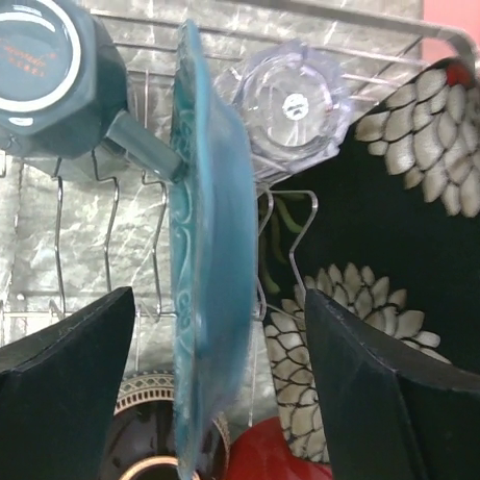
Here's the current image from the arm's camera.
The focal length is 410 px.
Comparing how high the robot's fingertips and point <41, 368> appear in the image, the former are higher.
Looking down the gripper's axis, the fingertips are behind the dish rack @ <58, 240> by 116 mm.
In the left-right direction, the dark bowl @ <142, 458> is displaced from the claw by 49 mm to the left.
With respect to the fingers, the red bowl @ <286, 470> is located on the right.
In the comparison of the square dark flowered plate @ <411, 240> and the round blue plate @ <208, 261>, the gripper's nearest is the round blue plate.
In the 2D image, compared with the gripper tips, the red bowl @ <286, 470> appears lower.
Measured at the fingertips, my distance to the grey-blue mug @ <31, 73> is 114 mm.
